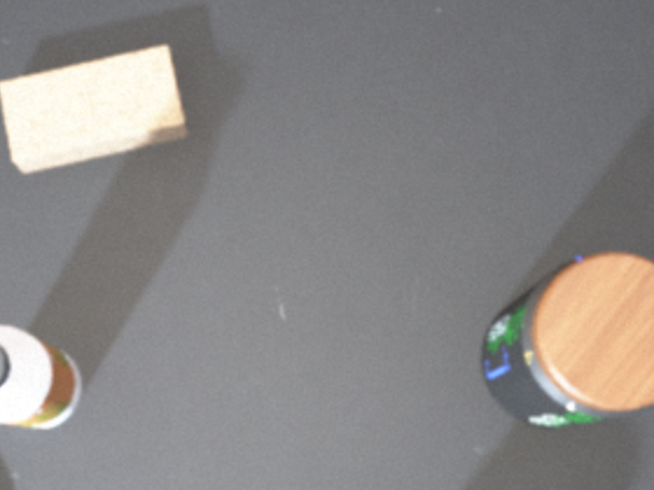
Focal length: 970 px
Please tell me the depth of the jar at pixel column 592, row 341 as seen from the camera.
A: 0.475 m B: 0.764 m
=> A: 0.475 m
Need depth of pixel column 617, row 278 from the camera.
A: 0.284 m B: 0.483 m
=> B: 0.483 m
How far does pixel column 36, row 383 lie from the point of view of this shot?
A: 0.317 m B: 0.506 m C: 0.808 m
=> B: 0.506 m
